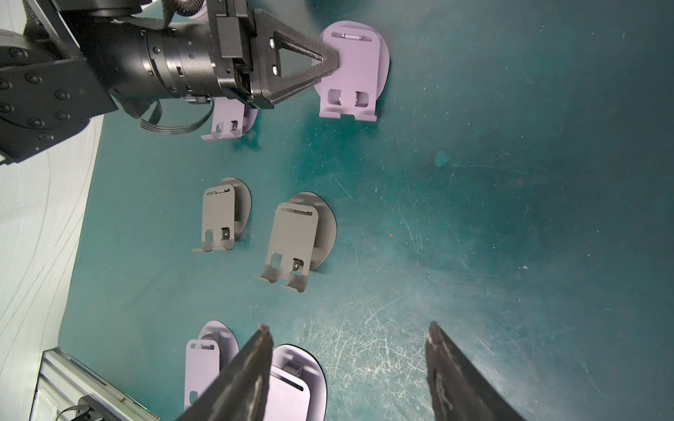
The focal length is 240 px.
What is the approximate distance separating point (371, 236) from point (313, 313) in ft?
0.340

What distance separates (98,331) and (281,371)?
447mm

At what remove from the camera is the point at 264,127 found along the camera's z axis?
333 millimetres

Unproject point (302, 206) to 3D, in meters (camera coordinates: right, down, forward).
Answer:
(-0.047, 0.001, 0.260)

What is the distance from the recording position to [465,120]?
224 millimetres

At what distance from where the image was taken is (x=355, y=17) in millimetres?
294

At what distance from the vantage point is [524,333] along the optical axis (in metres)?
0.183

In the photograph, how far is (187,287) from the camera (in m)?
0.354

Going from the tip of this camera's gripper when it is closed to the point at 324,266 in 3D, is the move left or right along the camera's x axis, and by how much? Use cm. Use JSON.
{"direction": "left", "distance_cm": 2.7}

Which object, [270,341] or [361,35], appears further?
[361,35]

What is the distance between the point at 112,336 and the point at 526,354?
0.612 m

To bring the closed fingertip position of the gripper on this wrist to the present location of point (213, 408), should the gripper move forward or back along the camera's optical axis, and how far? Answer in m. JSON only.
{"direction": "back", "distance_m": 0.035}

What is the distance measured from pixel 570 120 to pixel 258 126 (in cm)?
34.2

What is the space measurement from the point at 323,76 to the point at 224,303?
11.46 inches

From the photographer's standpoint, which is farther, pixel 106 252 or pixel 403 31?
pixel 106 252

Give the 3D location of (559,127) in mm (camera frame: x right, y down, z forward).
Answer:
(174, -59, 193)

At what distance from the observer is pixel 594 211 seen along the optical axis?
17.6 centimetres

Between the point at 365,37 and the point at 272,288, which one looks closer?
the point at 365,37

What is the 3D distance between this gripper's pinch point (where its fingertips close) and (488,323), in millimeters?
154

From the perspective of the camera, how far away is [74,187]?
526 millimetres

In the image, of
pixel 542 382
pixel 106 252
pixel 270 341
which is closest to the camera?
pixel 270 341

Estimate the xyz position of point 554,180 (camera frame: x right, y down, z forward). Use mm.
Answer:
(167, -18, 189)

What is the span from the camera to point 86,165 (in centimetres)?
54.0

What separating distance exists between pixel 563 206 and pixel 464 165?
3.06 inches

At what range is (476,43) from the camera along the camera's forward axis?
0.230 m

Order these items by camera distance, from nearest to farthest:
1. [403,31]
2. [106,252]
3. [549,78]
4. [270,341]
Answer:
[270,341] < [549,78] < [403,31] < [106,252]

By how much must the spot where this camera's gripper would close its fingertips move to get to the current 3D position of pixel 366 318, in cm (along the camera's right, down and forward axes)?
(1.6, 5.4, 14.1)
